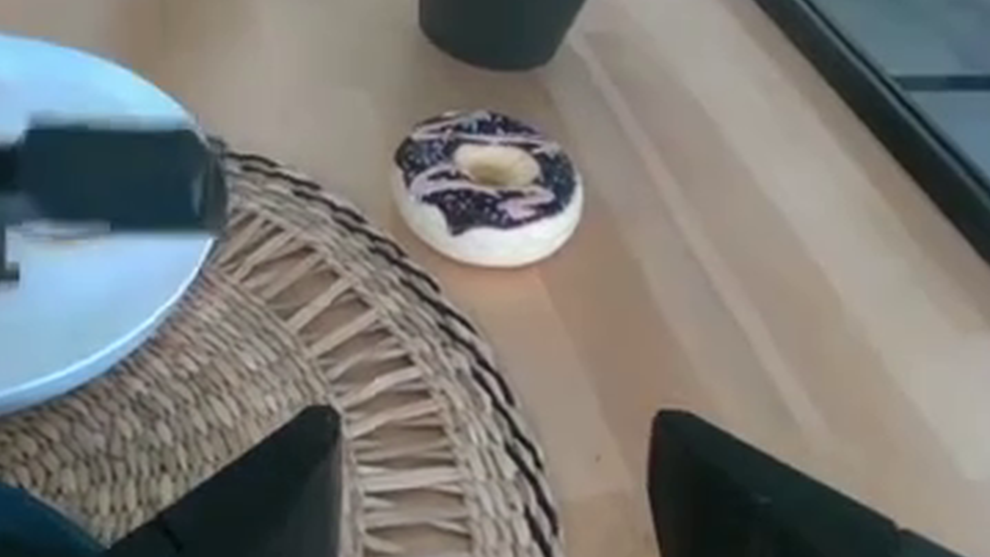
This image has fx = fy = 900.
Can you confirm whether the chocolate-topped donut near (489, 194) is narrower than 100 mm?
yes

The white plate near (53, 326) doesn't move. Which way, right or left, does the chocolate-topped donut need to travel in the image to reach it?
left

Starting at the white plate near (53, 326) in the picture, would you move down or up to reach the chocolate-topped donut?
up

